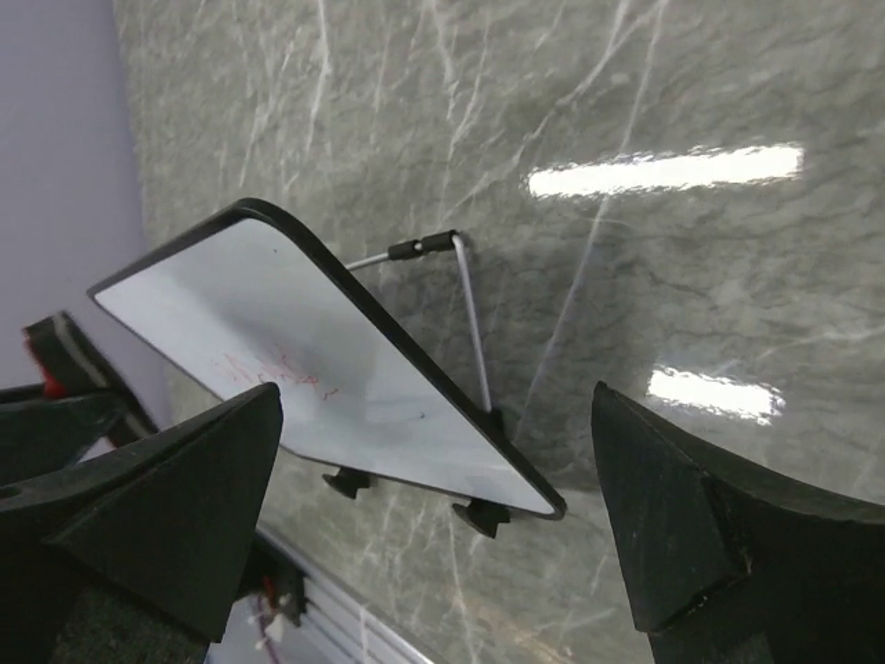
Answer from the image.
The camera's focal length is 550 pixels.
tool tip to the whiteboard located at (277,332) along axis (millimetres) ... 77
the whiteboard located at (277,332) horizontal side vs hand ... left
